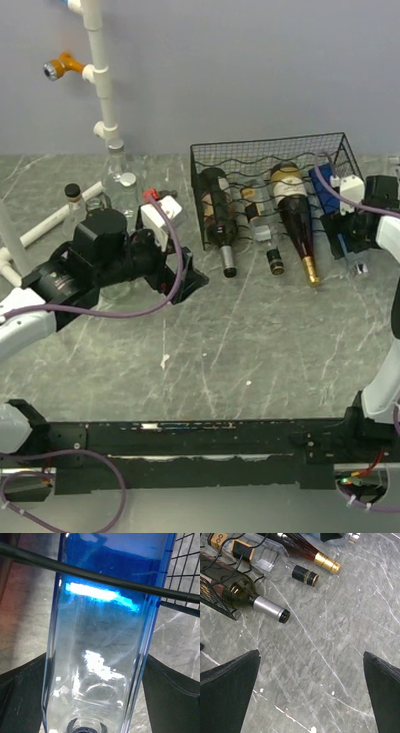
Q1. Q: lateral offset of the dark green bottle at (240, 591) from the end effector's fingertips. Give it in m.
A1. left: 0.144

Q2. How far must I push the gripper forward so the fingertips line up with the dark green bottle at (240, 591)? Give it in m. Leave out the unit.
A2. 0.194

